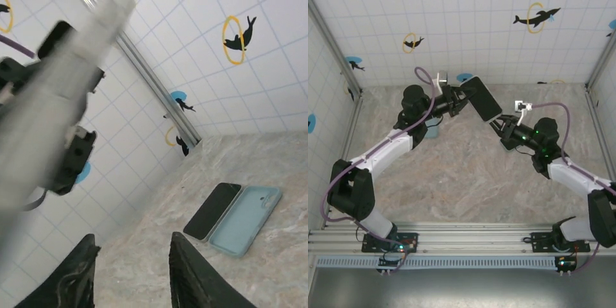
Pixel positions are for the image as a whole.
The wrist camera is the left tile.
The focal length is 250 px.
Camera view: the light-blue case @ [244, 220] left or right of the gripper? Reply in plain English.

My answer: right.

Robot self-check: advance 50 centimeters in gripper direction; still short of the light-blue case @ [244, 220]? (yes/no)

no

